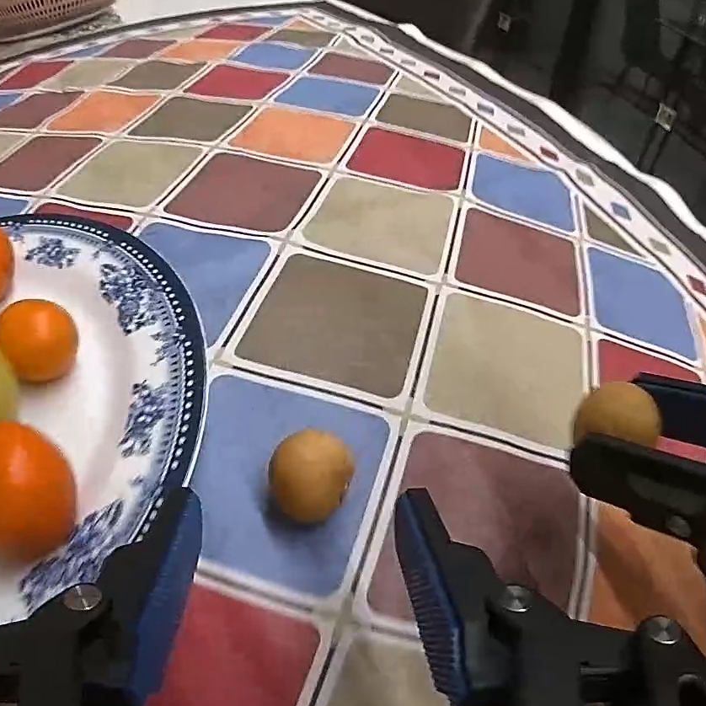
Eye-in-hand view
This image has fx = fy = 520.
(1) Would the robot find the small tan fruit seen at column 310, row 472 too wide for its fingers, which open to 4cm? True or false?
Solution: False.
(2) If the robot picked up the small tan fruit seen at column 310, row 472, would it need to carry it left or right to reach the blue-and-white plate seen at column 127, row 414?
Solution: Left.
